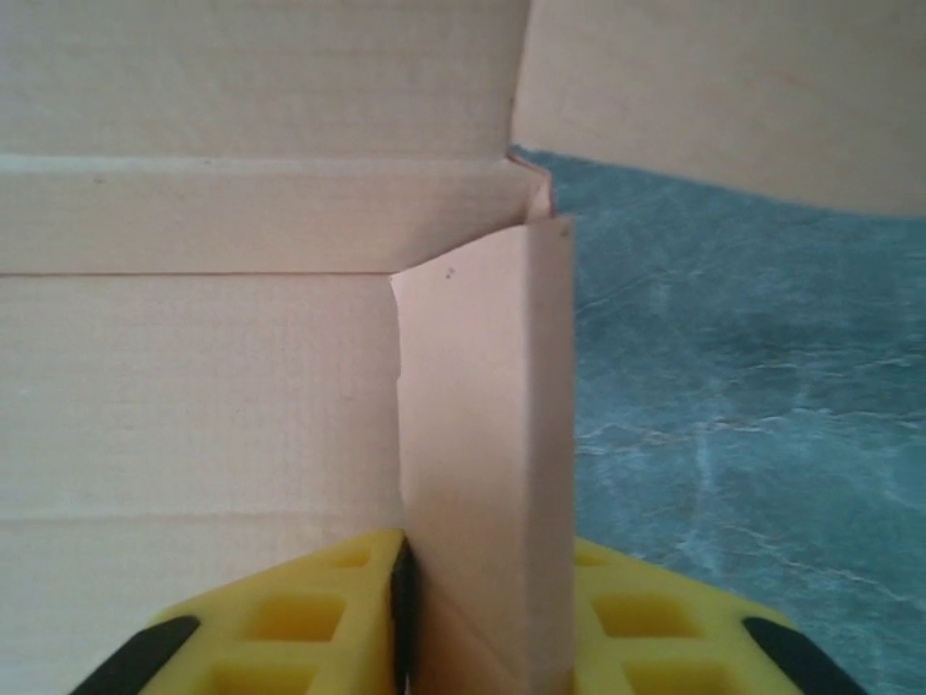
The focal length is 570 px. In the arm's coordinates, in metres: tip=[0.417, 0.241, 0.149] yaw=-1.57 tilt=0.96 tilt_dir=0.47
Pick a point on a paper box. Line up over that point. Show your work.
Paper box: at (287, 297)
Where the gripper would land: (677, 556)
Offset right in the image ≈ -0.023 m
Offset up in the image ≈ 0.043 m
Image right, in the arm's axes = (cos(yaw), sin(yaw)) = (cos(-1.57), sin(-1.57)) = (0.001, -1.000)
Image up, in the arm's axes = (-sin(yaw), cos(yaw)) = (1.000, 0.001)
Move = offset right × image right + offset up × image up = -0.023 × (0.001, -1.000) + 0.043 × (1.000, 0.001) = (0.043, 0.023) m
Goal = tip + move = (0.417, 0.241) + (0.043, 0.023) = (0.460, 0.264) m
Distance to move = √(0.043² + 0.023²) = 0.049 m
Already lined up (within 0.02 m)? 0.049 ≥ 0.02, so no
